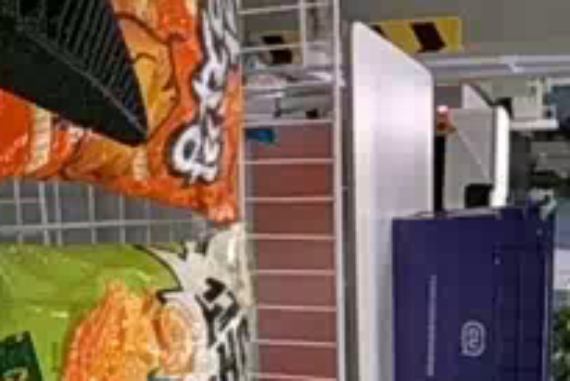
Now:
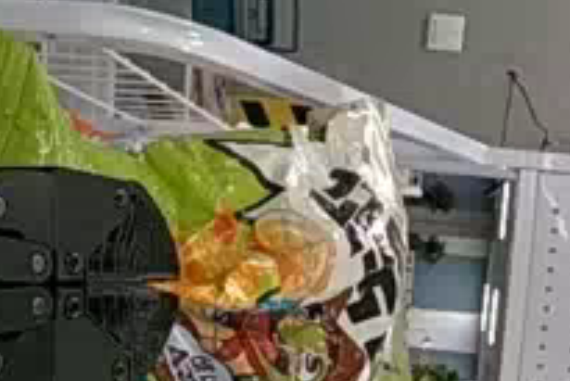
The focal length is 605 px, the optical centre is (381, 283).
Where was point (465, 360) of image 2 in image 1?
out of view
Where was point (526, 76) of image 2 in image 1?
out of view
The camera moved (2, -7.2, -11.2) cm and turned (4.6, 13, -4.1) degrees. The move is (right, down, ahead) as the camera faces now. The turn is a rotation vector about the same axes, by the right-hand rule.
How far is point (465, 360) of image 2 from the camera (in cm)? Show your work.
Match in image 1: out of view, so can't triangulate
Estimated depth: about 955.9 cm
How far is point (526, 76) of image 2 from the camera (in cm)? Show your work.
Match in image 1: out of view, so can't triangulate
Estimated depth: about 209.9 cm
